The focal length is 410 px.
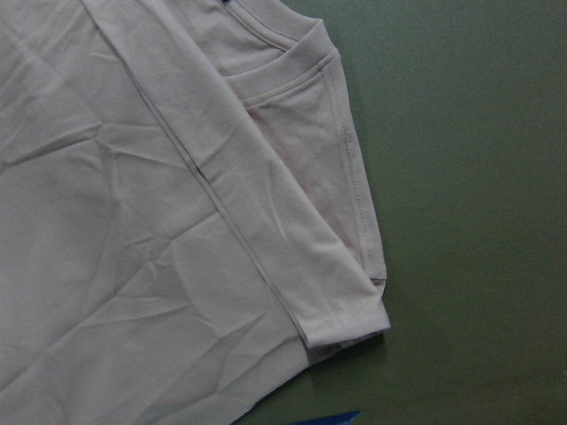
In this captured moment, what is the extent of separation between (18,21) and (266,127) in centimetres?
18.5

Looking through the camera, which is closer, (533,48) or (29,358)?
(533,48)

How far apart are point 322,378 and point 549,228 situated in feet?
0.502

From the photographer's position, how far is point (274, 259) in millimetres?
245

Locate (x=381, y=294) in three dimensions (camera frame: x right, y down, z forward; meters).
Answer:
(0.056, 0.048, 0.237)

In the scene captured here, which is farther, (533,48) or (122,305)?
(122,305)

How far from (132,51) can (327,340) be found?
214 mm

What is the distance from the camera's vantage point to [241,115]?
0.821ft

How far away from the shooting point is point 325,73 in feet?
0.799

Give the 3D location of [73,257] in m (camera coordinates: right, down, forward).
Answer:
(-0.137, 0.030, 0.265)

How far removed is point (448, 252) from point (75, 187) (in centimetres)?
23.3

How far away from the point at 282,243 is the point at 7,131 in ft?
0.656

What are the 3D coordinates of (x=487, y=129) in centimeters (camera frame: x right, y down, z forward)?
(11.4, -4.6, 23.0)

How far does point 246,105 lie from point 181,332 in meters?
0.146

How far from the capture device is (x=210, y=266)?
0.251 meters

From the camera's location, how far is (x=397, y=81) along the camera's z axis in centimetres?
23.8

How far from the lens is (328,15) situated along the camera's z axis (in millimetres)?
244

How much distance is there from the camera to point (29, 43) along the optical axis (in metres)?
0.271

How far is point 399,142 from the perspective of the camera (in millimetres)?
237

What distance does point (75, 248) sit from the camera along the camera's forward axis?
0.868 feet
